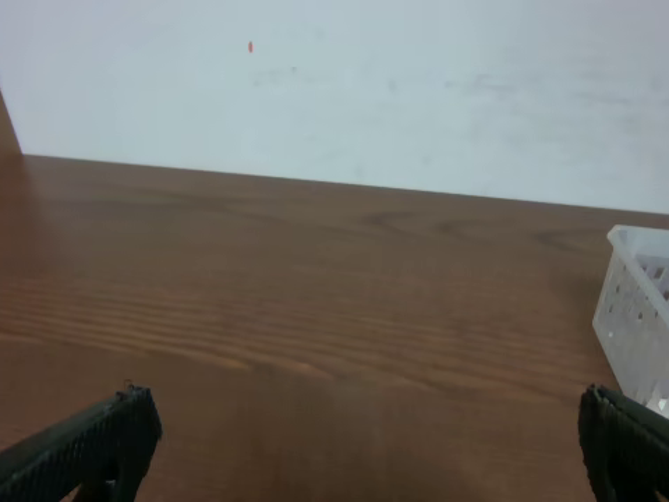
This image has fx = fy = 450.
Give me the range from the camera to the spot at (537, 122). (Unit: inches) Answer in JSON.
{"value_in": 21.2}

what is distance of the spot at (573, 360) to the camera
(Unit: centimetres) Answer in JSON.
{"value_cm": 34.3}

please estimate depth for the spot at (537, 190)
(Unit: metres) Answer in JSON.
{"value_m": 0.587}

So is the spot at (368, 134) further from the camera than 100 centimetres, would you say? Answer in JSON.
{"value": false}

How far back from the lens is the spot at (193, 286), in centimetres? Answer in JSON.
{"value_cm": 41.6}

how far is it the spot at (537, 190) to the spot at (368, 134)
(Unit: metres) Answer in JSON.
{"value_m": 0.236}

